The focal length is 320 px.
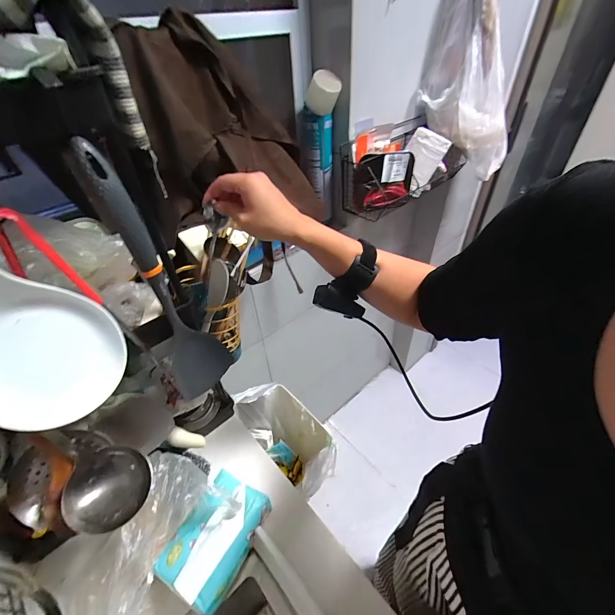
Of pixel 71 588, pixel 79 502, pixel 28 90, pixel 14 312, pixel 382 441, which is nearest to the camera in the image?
pixel 28 90

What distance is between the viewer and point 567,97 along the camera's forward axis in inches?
59.11

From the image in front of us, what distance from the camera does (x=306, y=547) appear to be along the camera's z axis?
0.496 m

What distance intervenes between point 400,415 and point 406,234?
798mm

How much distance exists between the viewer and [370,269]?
0.408 meters

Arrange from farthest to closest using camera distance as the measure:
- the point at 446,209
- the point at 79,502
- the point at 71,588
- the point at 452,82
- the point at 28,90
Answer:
the point at 446,209
the point at 452,82
the point at 71,588
the point at 79,502
the point at 28,90

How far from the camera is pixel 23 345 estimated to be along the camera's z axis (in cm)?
30.7

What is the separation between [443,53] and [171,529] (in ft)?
3.461

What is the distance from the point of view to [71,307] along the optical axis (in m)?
0.322

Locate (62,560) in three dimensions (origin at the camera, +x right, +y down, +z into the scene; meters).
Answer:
(-0.371, 0.382, 0.482)

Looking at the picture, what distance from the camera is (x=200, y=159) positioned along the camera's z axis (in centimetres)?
52.3

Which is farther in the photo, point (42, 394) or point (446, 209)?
point (446, 209)

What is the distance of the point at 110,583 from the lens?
36.7cm

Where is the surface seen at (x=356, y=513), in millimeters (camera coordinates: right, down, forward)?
(173, 731, 1132)

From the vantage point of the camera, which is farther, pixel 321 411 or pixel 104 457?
pixel 321 411

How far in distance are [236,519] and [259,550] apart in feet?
0.322

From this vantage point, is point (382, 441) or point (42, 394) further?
point (382, 441)

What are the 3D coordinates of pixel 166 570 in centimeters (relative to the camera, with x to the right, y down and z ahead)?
(-18.6, 34.7, 42.1)

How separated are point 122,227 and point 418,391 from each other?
1517 mm

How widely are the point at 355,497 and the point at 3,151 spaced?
1315 mm

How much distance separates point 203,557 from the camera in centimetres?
41.5

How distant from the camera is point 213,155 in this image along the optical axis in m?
0.570

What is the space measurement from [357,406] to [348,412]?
2.03 inches
